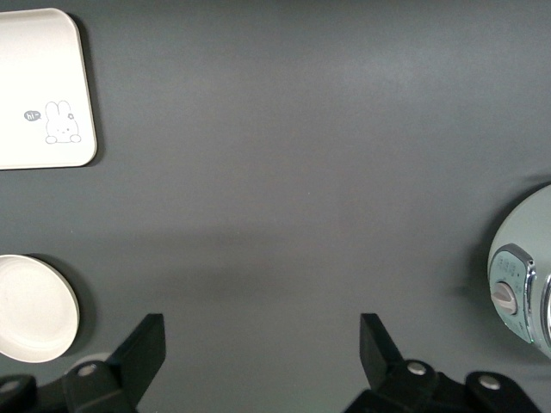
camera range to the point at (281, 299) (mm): 537
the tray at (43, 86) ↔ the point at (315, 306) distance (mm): 537
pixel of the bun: No bun in this image
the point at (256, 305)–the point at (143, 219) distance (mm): 229
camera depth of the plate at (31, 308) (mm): 583
